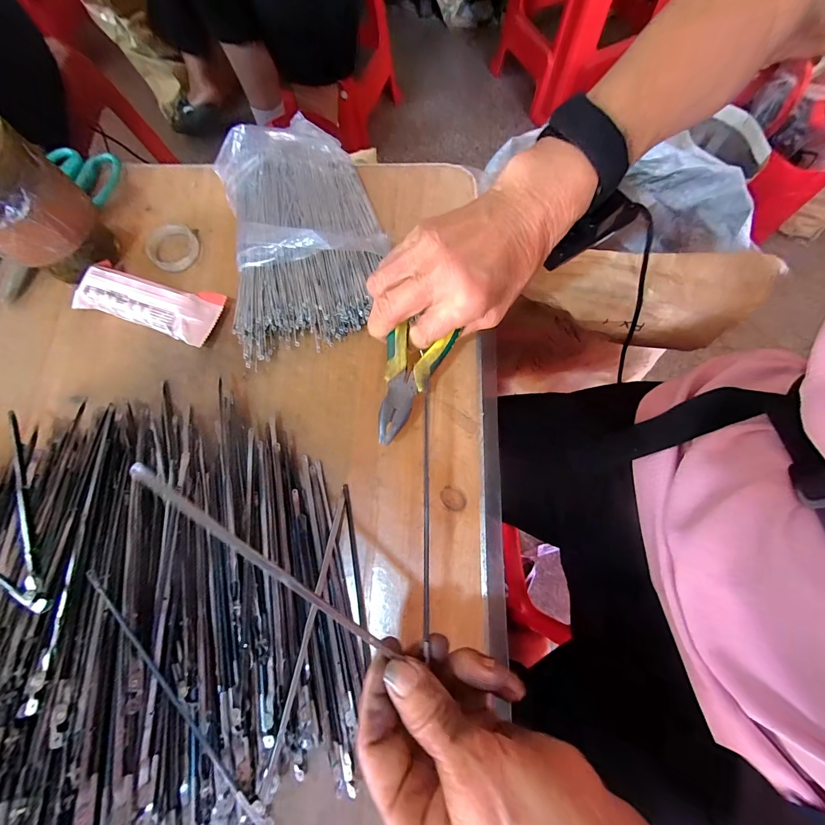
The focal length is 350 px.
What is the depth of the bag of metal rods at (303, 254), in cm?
32.6
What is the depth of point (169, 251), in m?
0.338
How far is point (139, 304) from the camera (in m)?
0.299
